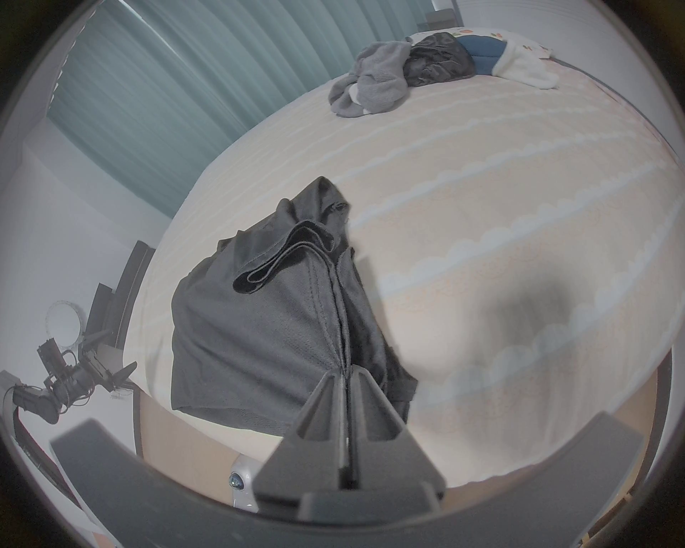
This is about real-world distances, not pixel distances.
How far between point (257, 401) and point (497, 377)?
0.158 m

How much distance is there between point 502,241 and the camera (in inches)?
4.08

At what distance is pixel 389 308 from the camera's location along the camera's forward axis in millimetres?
123

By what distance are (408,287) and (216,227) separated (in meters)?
0.387

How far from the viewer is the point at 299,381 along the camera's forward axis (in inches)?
4.35

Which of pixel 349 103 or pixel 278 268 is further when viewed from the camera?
pixel 349 103

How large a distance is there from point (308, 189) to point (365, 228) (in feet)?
0.285

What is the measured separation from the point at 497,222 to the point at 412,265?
7.5 cm

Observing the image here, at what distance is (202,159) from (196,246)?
171.7 cm

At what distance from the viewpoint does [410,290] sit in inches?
4.76

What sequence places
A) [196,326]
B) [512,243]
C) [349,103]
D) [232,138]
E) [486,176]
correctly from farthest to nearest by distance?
1. [232,138]
2. [349,103]
3. [196,326]
4. [486,176]
5. [512,243]

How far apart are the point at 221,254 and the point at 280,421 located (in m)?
0.180

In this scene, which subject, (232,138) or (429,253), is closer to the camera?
(429,253)

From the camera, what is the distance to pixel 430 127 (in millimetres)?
186

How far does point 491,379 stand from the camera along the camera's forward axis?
0.076 meters

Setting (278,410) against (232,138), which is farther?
(232,138)

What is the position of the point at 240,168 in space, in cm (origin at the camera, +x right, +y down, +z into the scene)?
(-30.3, -31.5, 46.4)

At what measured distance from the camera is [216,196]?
44.9 centimetres

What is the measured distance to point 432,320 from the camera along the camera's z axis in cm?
10.6

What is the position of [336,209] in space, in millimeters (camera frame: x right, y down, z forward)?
(-6, -65, 181)

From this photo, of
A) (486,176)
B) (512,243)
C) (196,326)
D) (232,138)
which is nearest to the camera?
(512,243)

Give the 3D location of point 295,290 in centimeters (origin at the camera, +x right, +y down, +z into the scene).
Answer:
(-3.6, 1.3, 13.9)

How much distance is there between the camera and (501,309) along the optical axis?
89 mm
